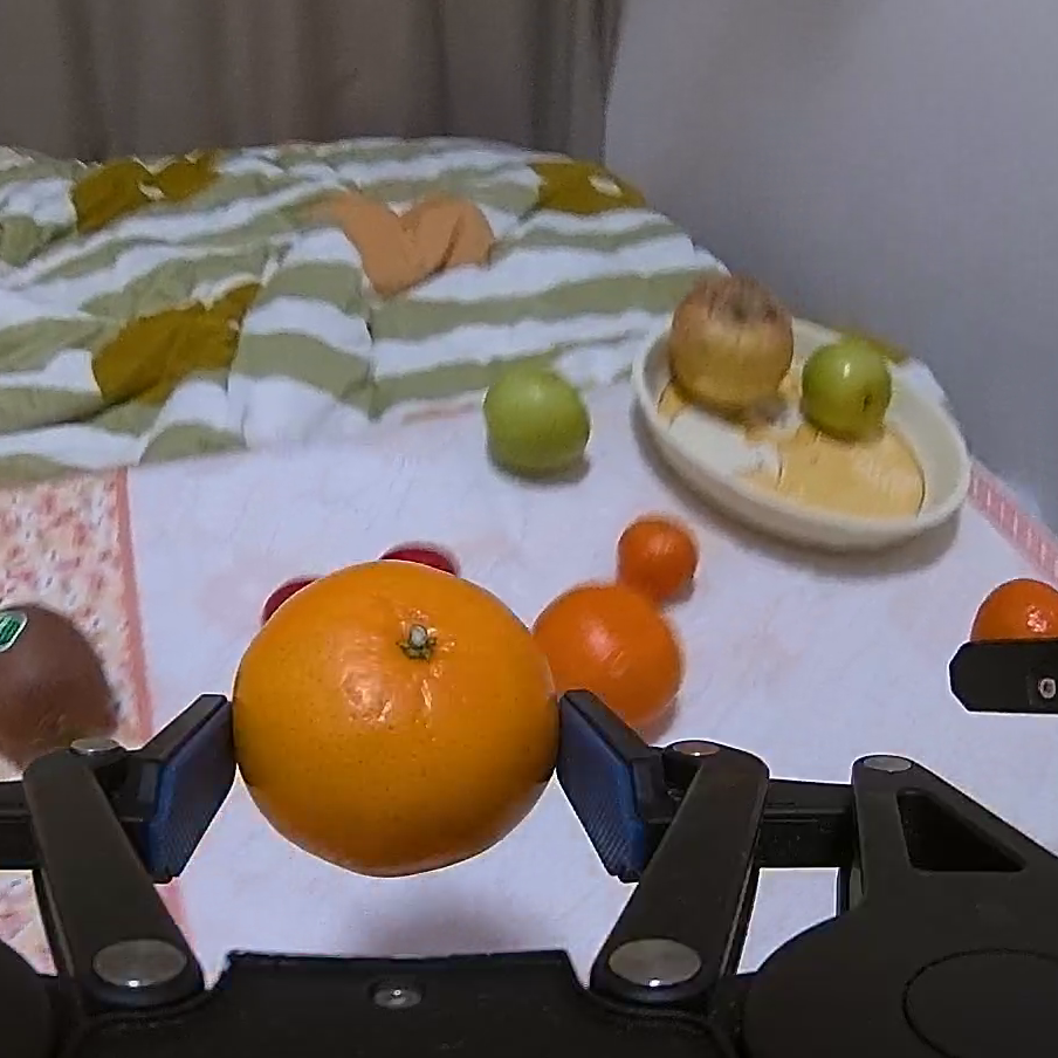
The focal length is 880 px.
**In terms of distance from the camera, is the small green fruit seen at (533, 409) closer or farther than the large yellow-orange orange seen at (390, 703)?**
farther

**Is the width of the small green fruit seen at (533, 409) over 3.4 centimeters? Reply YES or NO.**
YES

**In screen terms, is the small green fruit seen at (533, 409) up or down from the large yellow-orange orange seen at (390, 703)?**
up

